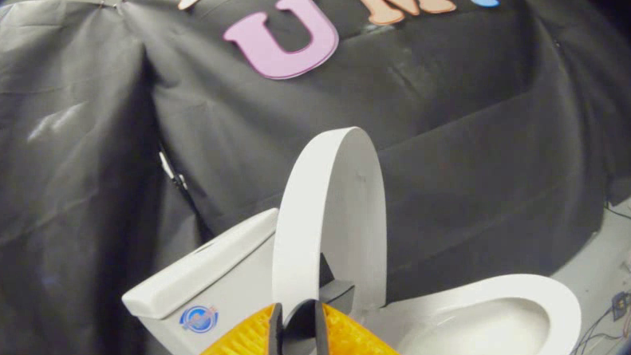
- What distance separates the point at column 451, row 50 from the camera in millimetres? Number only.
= 570
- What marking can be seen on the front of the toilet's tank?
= A round blue emblem
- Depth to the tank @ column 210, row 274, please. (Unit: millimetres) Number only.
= 266
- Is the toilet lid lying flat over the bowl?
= No, the lid is raised.
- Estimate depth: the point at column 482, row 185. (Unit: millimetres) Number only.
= 612
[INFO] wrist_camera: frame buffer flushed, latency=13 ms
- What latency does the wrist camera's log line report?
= 13 ms
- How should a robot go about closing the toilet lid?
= Hold the lid by its edge and lower it slowly so that it doesn't slam.
